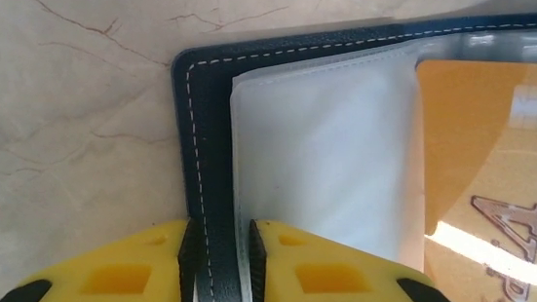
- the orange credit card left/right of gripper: right
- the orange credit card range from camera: 4 inches
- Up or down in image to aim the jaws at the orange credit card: up
